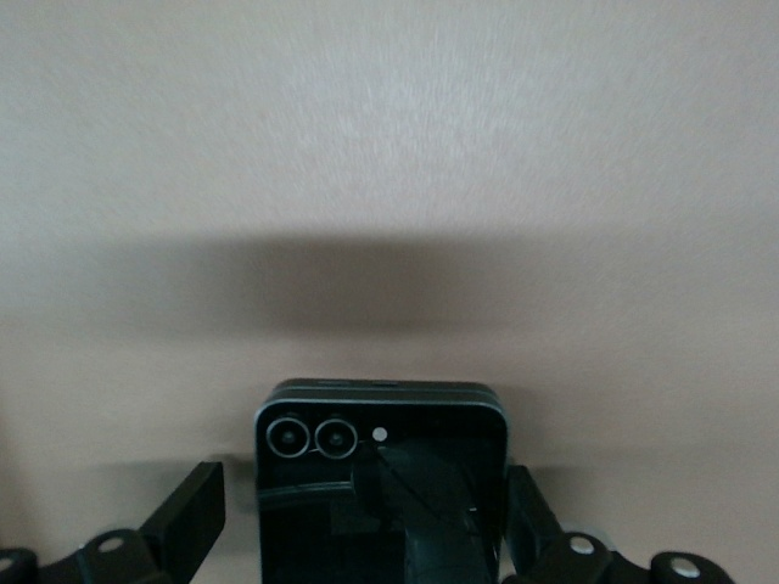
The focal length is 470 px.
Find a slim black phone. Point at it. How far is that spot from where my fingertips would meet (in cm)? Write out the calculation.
Where the fingertips would meet: at (363, 475), depth ≈ 16.4 cm
Slim black phone: at (382, 473), depth ≈ 13.3 cm
Forward = object depth − fingertip depth = 13.3 − 16.4 = -3.1 cm
Right of the fingertips ≈ 0.7 cm
Down from the fingertips ≈ -1.2 cm
Straight-line distance = √(forward² + right² + down²) = √((-3.1)² + 0.7² + (-1.2)²) = 3.4 cm
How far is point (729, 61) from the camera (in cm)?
12.4
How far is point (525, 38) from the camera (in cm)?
12.2
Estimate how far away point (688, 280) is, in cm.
13.6
